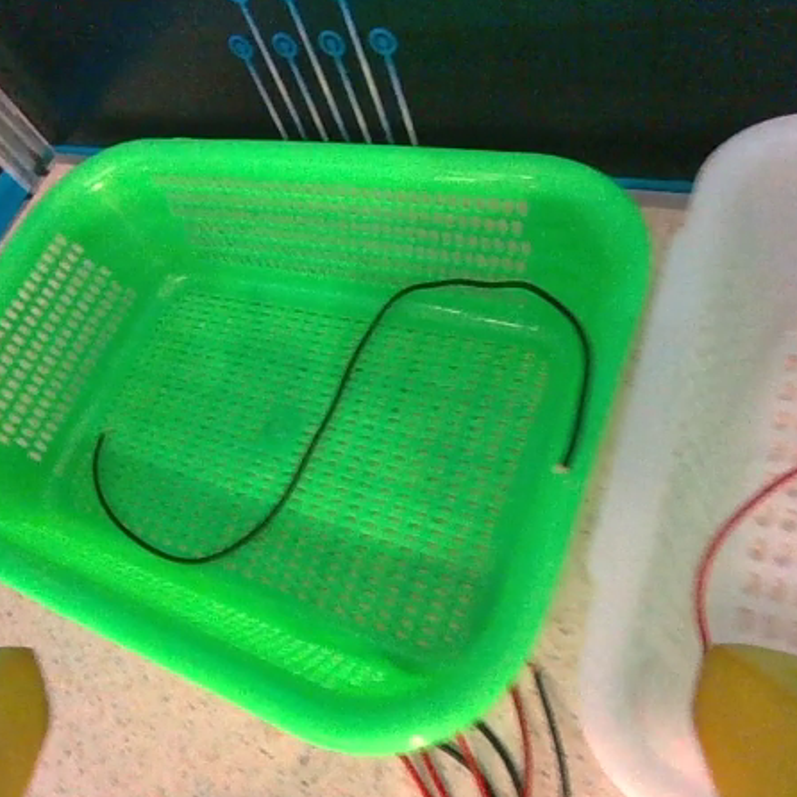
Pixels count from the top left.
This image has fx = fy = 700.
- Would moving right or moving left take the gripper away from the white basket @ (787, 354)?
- Left
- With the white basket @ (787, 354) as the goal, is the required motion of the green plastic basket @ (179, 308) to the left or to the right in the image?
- Right
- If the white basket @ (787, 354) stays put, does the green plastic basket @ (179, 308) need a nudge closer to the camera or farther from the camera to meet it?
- Closer
